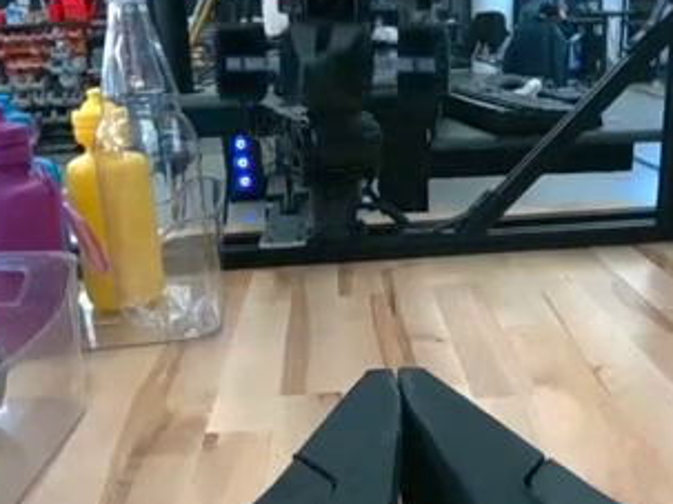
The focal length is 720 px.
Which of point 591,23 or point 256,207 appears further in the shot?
point 591,23

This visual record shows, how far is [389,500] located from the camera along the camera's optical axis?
6.6 centimetres

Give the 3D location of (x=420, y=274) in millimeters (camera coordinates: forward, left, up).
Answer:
(718, -83, -23)

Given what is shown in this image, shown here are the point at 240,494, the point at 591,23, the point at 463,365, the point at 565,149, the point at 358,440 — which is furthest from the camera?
the point at 591,23

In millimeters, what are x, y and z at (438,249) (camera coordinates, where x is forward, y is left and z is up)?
(764, -108, 2)

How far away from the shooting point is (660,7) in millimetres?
709

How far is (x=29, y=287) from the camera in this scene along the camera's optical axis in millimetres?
504

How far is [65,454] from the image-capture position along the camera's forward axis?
0.443 metres

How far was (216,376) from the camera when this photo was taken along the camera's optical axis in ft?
1.743

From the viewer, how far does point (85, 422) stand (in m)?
0.477

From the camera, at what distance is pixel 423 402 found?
91mm

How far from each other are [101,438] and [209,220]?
23.9cm

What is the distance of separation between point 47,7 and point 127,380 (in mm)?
4475

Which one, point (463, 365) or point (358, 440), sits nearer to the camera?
point (358, 440)

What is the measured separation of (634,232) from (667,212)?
0.127 feet

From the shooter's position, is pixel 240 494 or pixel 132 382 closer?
pixel 240 494

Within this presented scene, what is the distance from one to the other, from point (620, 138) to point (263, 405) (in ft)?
2.465

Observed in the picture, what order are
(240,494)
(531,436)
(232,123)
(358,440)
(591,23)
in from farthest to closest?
(591,23), (232,123), (531,436), (240,494), (358,440)

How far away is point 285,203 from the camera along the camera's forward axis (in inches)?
33.91

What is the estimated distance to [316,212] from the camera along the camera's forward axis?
29.90 inches

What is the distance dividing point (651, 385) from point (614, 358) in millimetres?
44

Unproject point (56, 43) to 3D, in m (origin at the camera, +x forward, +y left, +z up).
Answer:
(4.400, 1.712, 1.273)

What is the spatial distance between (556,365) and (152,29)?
40.9cm
